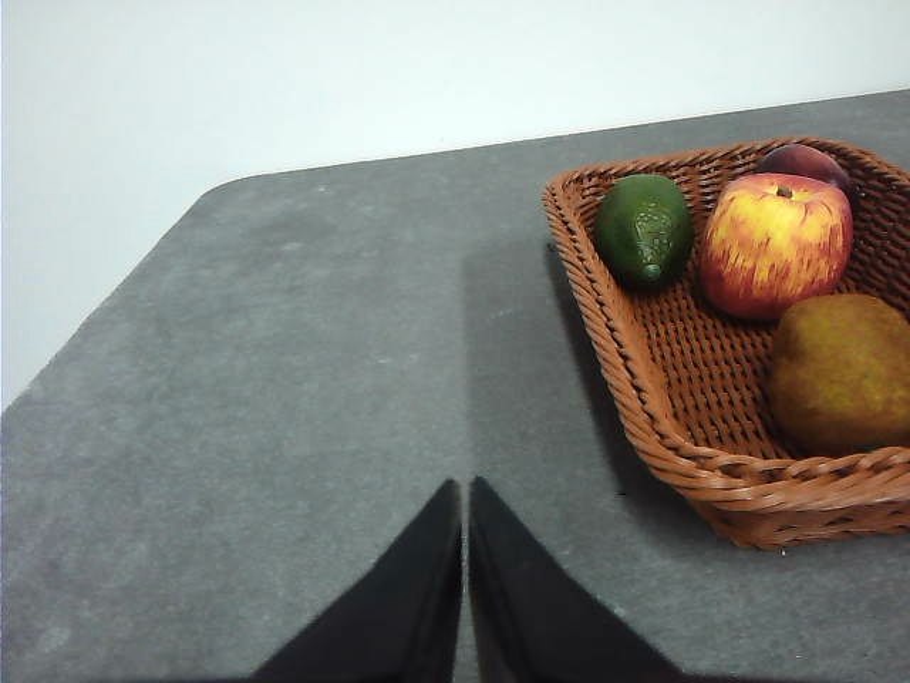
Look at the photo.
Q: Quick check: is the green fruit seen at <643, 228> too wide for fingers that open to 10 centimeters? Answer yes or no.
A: no
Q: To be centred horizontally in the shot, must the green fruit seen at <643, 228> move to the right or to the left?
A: left
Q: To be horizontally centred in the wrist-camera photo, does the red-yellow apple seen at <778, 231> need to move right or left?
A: left
